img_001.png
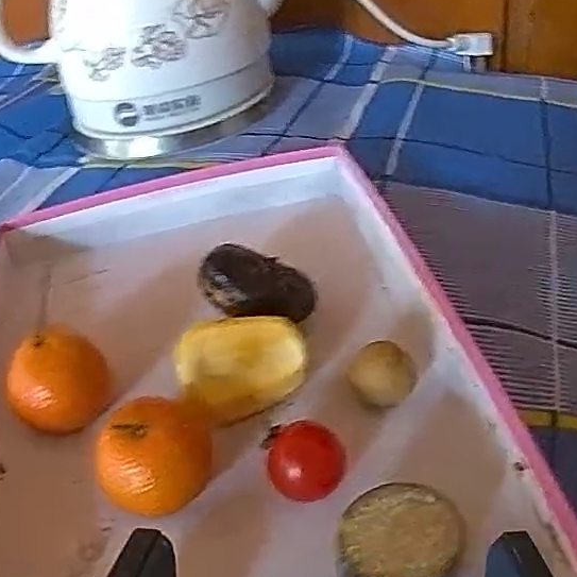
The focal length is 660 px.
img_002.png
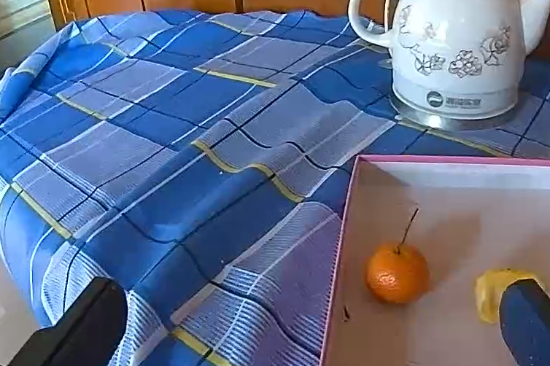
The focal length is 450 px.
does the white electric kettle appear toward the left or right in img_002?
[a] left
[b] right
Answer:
[b] right
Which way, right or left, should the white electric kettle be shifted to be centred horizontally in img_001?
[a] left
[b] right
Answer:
[b] right
